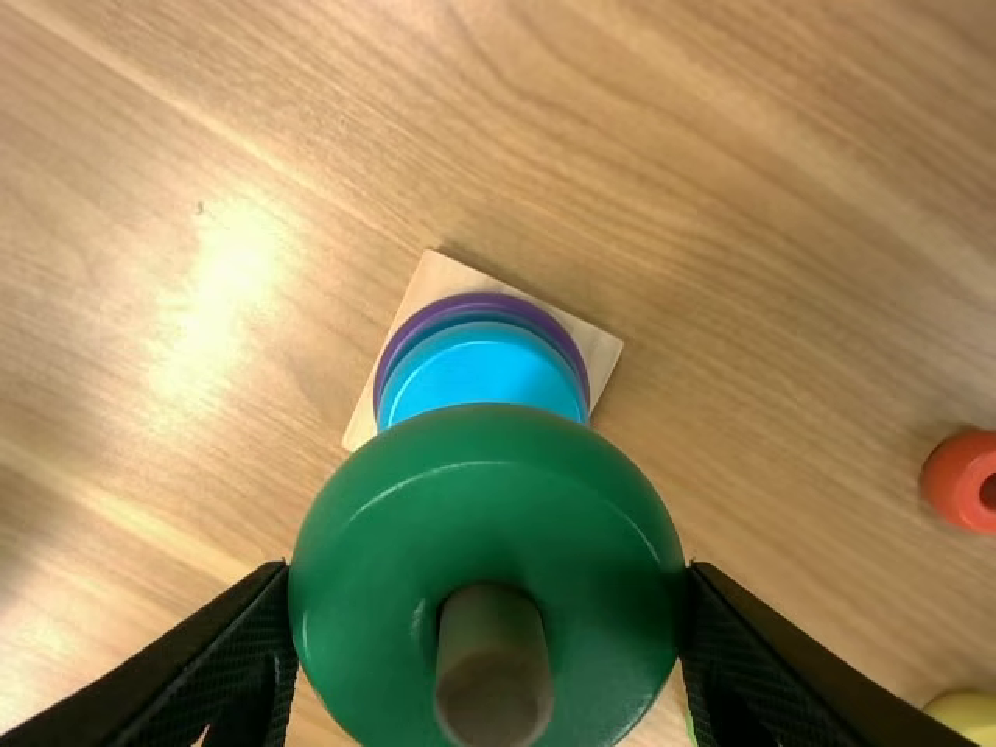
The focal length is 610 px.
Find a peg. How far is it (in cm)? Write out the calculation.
Position in the image: (494, 671)
Endpoints: (436, 665), (550, 665)
Span in pixels = 550 − 436 = 114 px
True span ≈ 1.3 cm
Distance from the camera = focal length × true span ÷ span in pixels = 610 × 1.3 ÷ 114 = 7.0 cm
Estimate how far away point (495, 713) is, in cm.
6.7
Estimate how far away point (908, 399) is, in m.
0.26
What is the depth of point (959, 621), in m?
0.28
